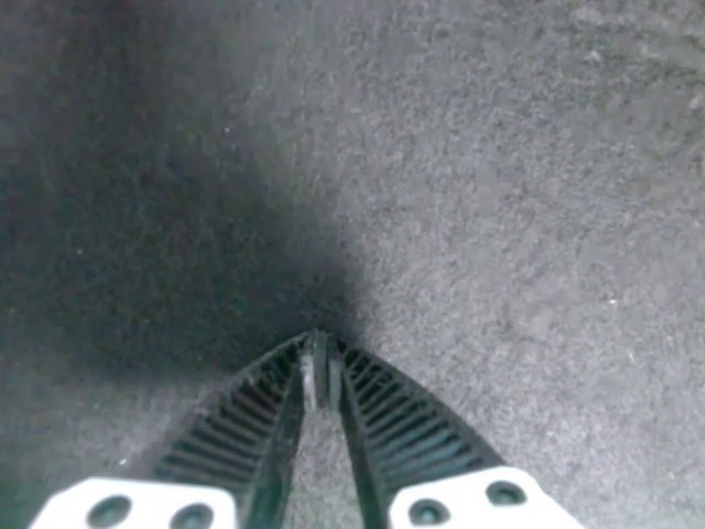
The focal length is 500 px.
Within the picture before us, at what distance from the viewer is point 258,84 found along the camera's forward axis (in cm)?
11.8

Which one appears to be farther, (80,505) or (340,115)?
(340,115)

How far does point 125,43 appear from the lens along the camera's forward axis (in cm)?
11.6

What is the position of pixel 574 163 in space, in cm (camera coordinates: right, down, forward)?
(5.6, -2.3, 12.4)

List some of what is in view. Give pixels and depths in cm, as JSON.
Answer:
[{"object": "bare black table", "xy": [496, 165], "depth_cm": 12.3}]

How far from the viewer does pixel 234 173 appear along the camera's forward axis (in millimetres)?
120

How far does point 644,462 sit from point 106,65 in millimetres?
167

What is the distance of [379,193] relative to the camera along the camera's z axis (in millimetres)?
122

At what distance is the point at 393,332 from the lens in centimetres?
12.6

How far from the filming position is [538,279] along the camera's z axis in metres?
0.126

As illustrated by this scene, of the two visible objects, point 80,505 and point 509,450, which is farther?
point 509,450

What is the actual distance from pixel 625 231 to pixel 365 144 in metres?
0.069

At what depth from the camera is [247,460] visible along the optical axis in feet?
0.276

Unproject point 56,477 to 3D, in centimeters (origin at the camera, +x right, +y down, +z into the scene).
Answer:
(-7.2, 5.5, 12.4)

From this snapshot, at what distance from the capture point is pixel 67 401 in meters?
0.123

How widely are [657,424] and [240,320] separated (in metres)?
0.111

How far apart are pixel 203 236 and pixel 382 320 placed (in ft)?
0.159

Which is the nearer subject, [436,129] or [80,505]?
[80,505]
